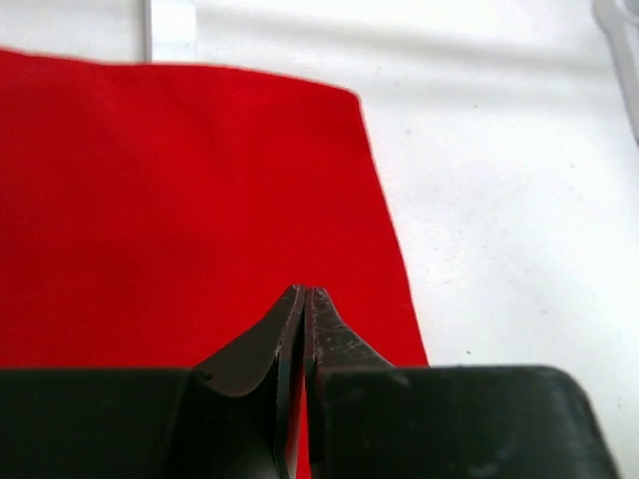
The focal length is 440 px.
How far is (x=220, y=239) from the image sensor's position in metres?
0.253

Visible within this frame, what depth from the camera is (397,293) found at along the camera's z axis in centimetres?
29.8

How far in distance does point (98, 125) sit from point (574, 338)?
39.6 cm

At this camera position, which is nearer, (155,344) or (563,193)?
(155,344)

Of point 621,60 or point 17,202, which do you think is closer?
point 17,202

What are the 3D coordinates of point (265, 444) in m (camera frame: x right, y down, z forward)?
(-0.008, 0.031, 0.065)

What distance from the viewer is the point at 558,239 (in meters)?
0.398

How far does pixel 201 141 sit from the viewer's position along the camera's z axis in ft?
0.842

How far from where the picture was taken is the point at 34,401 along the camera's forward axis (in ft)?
0.105

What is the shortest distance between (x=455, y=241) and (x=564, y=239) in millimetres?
129

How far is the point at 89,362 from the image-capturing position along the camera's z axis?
0.210 m

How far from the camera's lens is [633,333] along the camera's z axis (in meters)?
0.404

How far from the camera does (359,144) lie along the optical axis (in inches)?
12.37

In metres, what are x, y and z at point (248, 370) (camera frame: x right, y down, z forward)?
(-0.013, 0.023, 0.077)

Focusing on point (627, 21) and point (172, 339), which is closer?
point (172, 339)

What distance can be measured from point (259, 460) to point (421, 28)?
0.421m

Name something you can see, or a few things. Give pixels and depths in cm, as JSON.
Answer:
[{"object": "trousers", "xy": [263, 207], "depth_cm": 26.9}]

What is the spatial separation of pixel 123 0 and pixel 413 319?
293 mm
